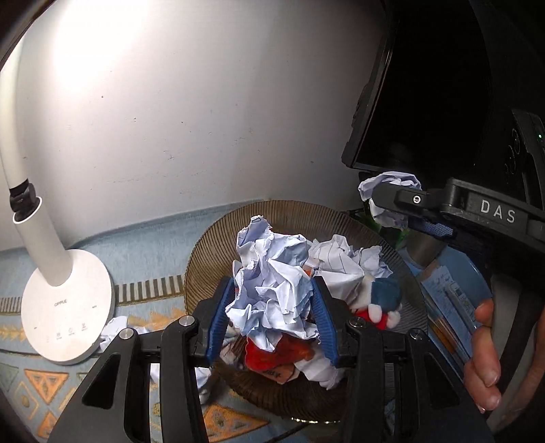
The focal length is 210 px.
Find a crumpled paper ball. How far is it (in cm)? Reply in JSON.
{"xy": [272, 290], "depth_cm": 10.4}
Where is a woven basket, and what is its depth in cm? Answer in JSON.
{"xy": [217, 238], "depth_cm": 22.3}
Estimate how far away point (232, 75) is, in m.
0.190
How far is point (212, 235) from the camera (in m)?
0.215
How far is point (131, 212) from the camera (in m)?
0.239
